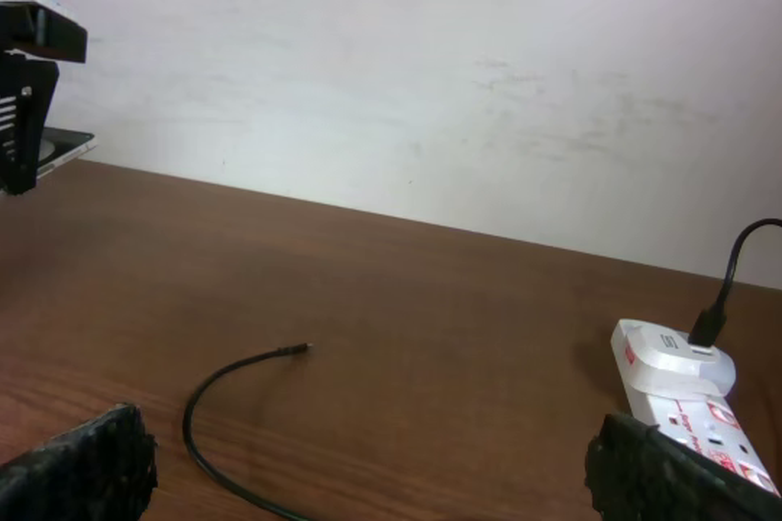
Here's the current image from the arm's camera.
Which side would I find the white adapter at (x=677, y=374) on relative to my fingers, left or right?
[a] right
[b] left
a
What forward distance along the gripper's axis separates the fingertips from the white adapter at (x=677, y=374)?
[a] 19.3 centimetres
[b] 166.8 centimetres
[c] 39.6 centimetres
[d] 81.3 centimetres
a
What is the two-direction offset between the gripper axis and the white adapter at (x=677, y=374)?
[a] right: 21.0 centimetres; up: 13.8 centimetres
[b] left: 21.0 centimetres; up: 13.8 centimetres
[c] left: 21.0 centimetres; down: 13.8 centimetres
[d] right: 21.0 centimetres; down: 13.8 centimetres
d
